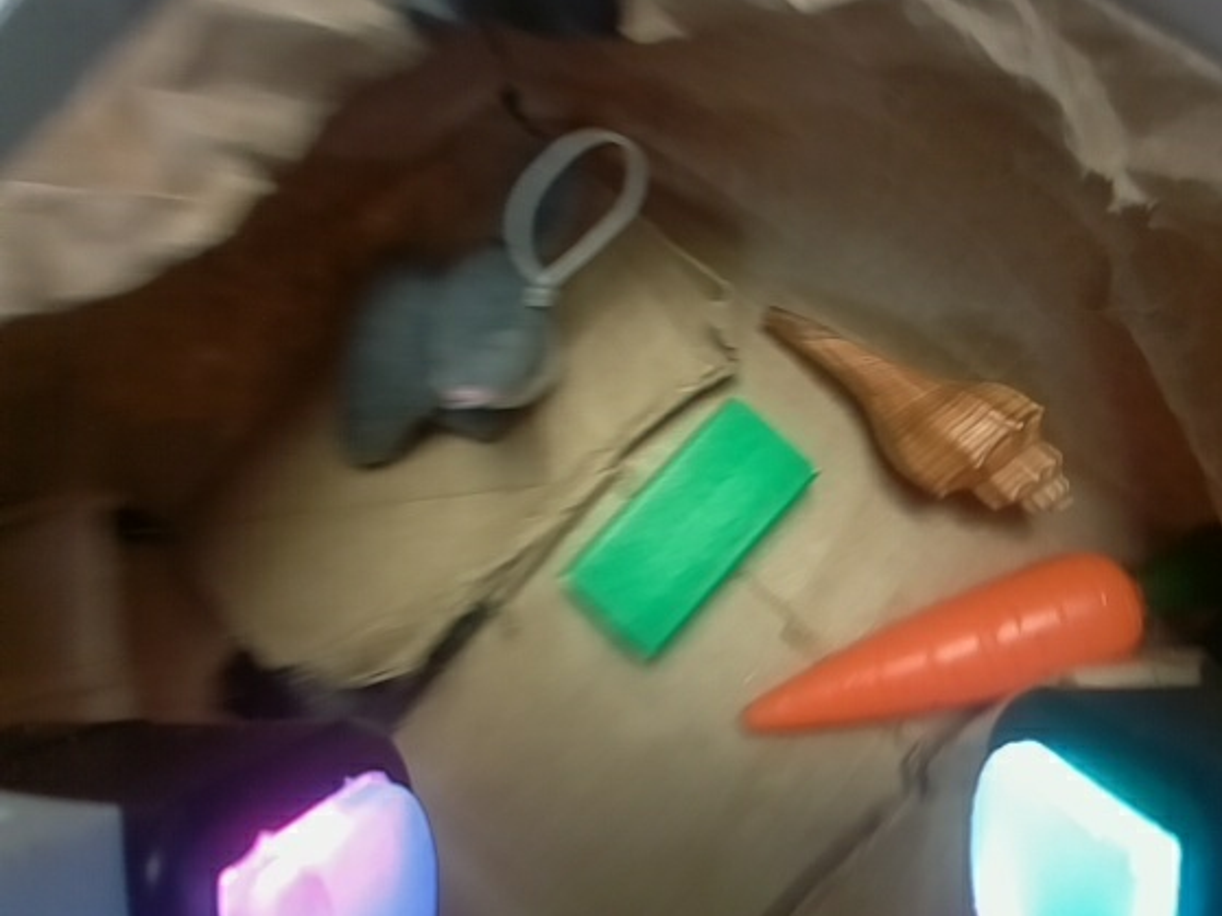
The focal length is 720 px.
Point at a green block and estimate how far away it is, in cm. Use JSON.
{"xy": [689, 521], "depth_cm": 17.4}
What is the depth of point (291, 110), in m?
0.108
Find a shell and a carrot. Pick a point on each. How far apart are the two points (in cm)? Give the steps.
Shell: pixel (927, 414), depth ~ 16.7 cm
Carrot: pixel (949, 643), depth ~ 16.4 cm
Gap in the image plane ~ 5.3 cm
Depth gap = 16.7 - 16.4 = 0.3 cm
Total distance = sqrt(gap in the image plane**2 + depth gap**2) = sqrt(5.3**2 + 0.3**2) = 5.3 cm
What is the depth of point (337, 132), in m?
0.159
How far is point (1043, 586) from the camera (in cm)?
16.5
